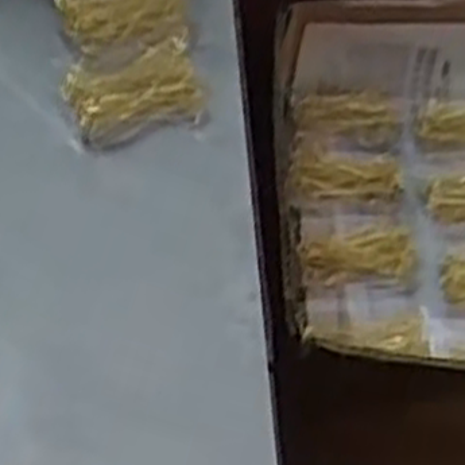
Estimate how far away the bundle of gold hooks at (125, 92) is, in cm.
54.1
